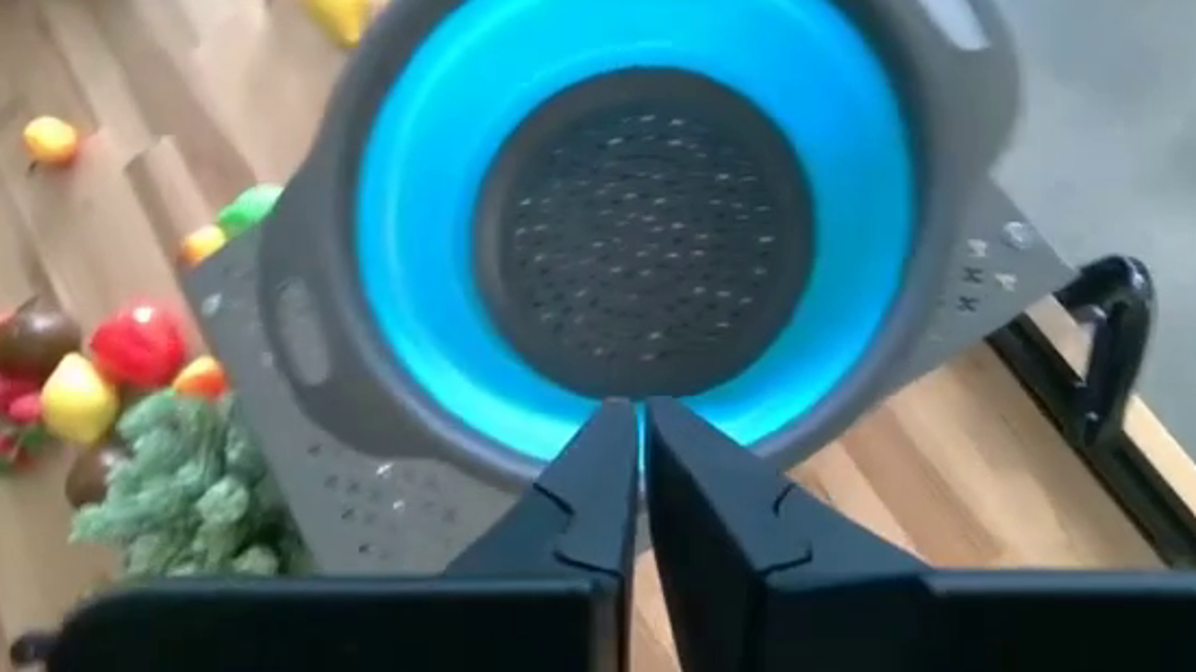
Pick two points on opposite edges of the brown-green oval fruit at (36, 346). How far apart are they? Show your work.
True size ≈ 4.6 cm
Opposite edges: (9, 315), (53, 366)
Size in pixels = √((53 - 9)² + (366 - 315)²) = 67 px
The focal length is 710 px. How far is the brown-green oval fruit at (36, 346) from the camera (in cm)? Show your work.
Distance = focal length × true size / size in pixels = 710 × 4.6 / 67 = 48.7 cm
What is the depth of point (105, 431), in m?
0.465
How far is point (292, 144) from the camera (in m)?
0.493
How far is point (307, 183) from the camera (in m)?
0.229
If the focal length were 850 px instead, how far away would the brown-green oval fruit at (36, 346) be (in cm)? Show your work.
Distance = focal length × true size / size in pixels = 850 × 4.6 / 67 = 58.4 cm
